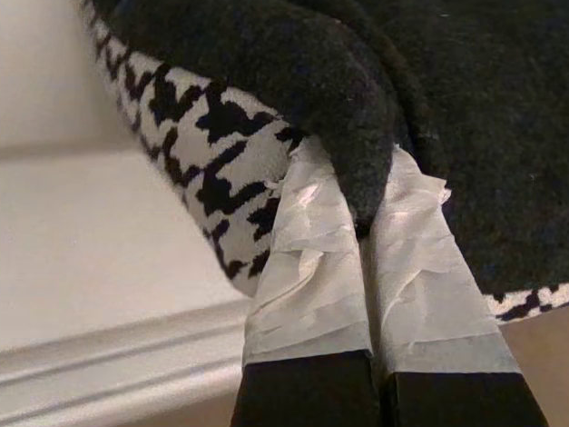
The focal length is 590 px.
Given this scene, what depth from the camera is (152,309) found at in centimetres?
77.8

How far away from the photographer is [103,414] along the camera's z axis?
0.71 m

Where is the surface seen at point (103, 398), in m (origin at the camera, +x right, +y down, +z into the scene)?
(-0.216, 0.219, 0.715)

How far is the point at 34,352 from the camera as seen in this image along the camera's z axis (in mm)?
701

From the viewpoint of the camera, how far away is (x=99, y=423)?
0.70 meters

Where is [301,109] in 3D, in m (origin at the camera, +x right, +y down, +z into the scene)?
(0.004, -0.025, 0.138)

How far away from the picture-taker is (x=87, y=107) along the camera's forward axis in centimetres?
33.2

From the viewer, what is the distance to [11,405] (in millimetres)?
673

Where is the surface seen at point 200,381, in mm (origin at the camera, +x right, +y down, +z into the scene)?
(-107, 213, 767)

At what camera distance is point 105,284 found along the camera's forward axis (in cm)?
76.7

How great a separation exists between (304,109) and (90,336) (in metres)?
0.67

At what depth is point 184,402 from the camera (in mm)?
754

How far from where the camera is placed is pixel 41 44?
0.34 meters
